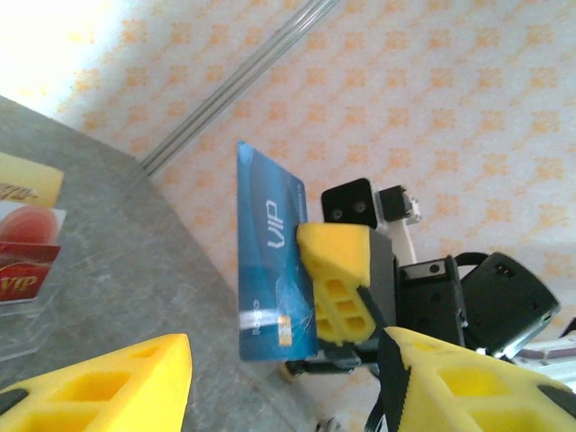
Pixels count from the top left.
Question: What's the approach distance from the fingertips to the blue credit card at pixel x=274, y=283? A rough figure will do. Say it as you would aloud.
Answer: five centimetres

